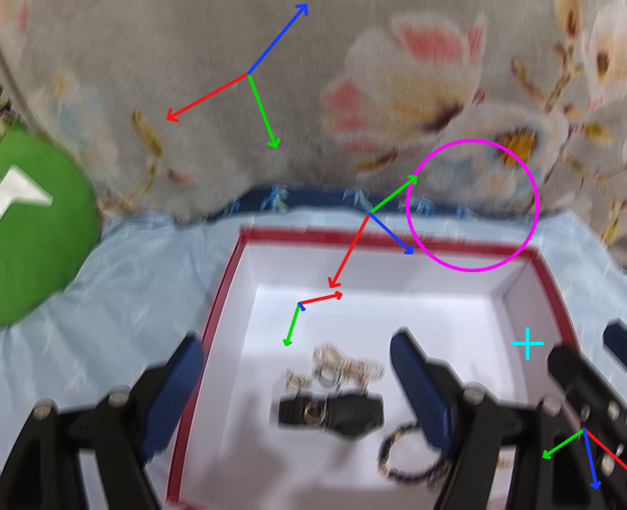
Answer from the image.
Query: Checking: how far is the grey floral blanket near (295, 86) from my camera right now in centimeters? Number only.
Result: 27
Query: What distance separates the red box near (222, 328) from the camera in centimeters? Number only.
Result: 24
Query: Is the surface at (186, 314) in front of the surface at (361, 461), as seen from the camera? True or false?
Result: False.
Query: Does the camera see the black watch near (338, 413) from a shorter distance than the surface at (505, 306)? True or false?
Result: True.
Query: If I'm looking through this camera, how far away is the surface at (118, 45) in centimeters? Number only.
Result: 21
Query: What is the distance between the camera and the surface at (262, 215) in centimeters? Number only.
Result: 37
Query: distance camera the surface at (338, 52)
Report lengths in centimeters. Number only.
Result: 24
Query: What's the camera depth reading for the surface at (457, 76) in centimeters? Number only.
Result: 25
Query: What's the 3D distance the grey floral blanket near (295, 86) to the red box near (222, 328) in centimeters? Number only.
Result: 25
